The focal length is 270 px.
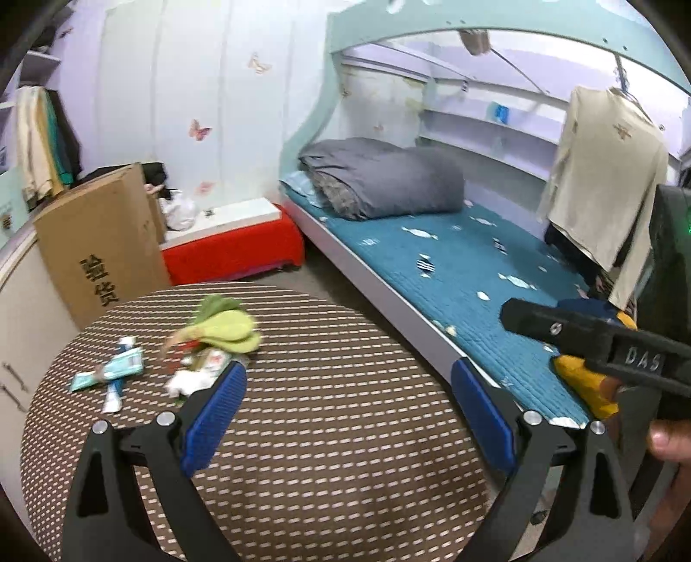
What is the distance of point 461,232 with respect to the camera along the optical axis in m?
1.275

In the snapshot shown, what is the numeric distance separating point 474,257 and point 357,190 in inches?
23.74

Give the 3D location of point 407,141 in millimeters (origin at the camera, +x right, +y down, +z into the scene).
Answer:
(477, -1182, 1860)

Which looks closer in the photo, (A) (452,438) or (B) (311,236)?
(A) (452,438)

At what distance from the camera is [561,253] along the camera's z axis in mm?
1208

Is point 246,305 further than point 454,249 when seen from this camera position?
No

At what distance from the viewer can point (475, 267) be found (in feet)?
3.268

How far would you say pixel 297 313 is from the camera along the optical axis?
332 millimetres

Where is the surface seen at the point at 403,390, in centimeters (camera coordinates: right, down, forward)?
(5.7, 10.3, 25.2)

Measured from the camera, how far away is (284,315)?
327 millimetres

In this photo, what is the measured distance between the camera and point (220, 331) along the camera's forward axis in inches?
9.02

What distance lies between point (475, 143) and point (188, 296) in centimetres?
190.5

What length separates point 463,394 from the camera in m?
0.096

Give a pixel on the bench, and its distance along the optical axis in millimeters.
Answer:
(328, 442), 206 millimeters

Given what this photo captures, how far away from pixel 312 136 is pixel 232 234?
0.812 meters

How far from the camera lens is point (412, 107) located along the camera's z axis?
5.528 feet

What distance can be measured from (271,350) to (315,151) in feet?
4.756

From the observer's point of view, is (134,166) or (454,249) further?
(454,249)
